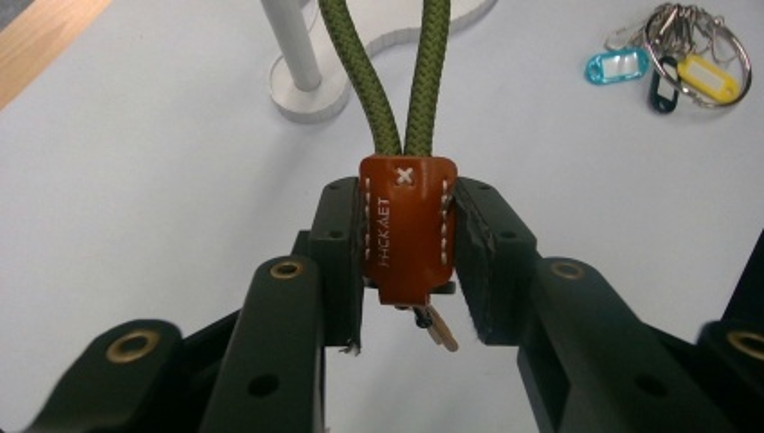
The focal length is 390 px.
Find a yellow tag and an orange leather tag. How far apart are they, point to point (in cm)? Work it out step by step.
Yellow tag: at (701, 74), depth ~ 28.5 cm
Orange leather tag: at (406, 183), depth ~ 9.8 cm
Offset in the image plane ~ 24.8 cm
Depth offset = 28.5 - 9.8 = 18.7 cm
Distance = sqrt(offset in the image plane**2 + depth offset**2) = sqrt(24.8**2 + 18.7**2) = 31.1 cm
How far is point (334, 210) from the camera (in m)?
0.09
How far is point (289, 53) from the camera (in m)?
0.24
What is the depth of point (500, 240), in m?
0.08
